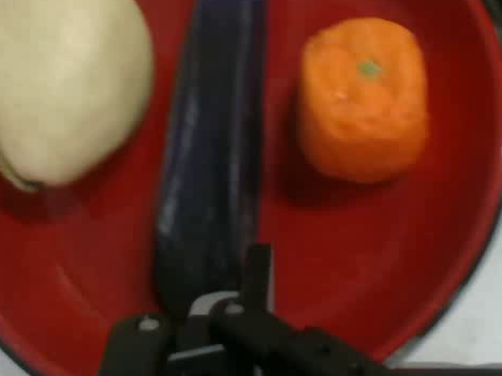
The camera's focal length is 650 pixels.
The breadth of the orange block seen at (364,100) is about 5 centimetres.
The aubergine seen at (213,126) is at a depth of 25 centimetres.
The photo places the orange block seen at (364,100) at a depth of 24 centimetres.
